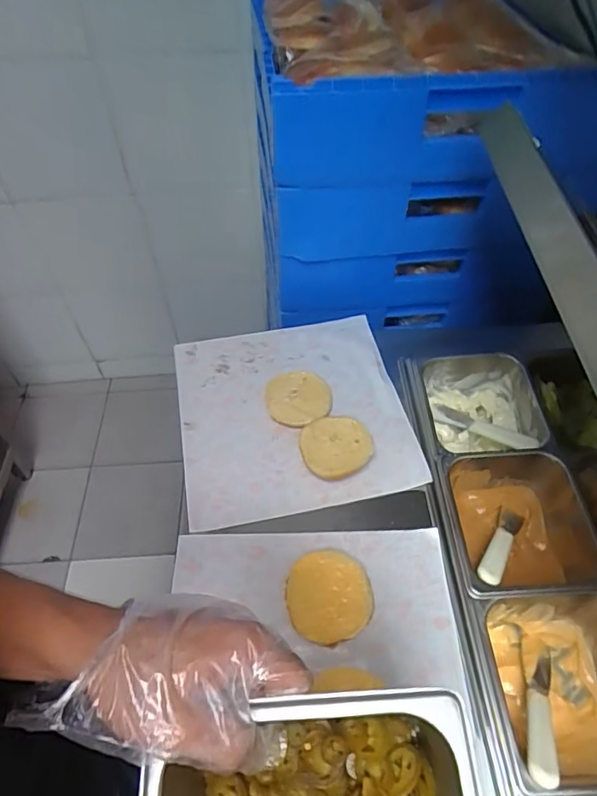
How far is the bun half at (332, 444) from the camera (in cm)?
64.0
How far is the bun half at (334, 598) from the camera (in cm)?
54.0
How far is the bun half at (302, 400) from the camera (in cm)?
68.8
